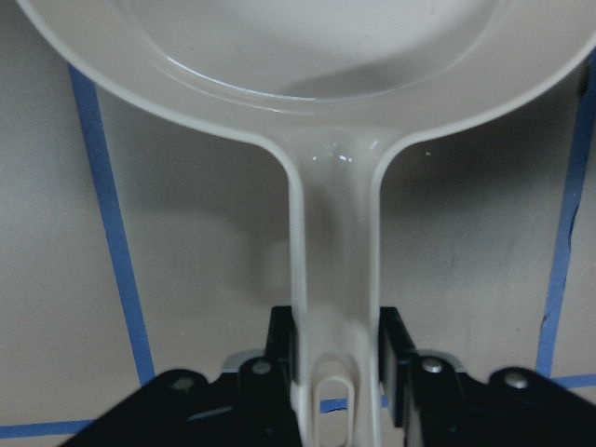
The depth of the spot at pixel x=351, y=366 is 15.6 centimeters.
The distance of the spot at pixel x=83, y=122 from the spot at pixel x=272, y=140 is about 11.0 centimeters.
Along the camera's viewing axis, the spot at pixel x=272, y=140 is 14.2 centimeters out.
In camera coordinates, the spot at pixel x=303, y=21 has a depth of 18.9 centimeters.
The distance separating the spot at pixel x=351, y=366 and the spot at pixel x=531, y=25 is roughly 15.3 centimeters.
